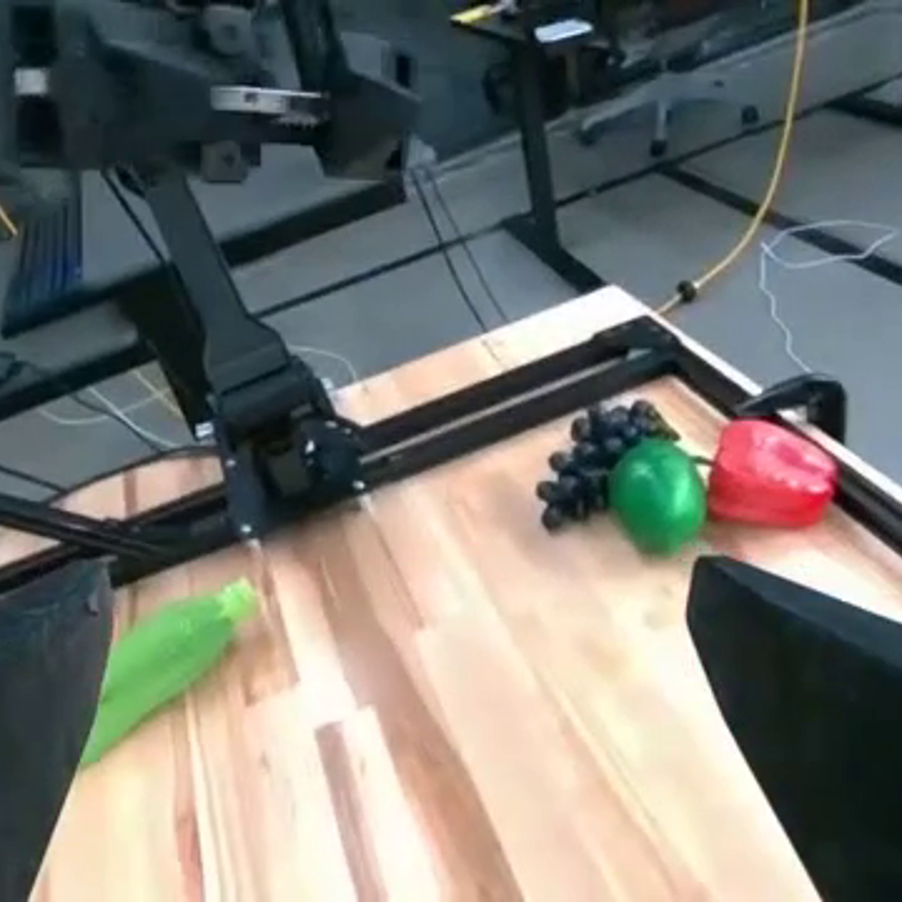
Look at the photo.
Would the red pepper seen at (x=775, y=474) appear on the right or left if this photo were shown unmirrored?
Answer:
right
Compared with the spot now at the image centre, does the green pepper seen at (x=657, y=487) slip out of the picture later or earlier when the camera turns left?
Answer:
earlier
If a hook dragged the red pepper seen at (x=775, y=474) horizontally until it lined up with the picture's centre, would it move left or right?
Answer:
left
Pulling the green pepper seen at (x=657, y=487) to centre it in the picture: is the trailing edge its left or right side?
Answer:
right
